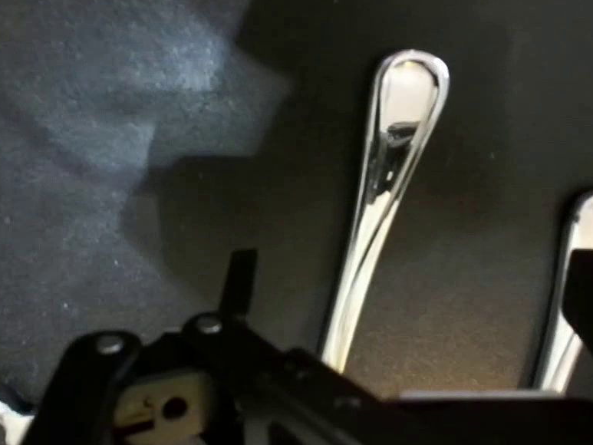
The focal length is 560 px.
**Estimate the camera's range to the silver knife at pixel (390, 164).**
175 millimetres

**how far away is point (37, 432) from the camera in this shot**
87 millimetres

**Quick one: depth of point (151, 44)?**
158 millimetres

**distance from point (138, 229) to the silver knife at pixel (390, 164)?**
81 millimetres

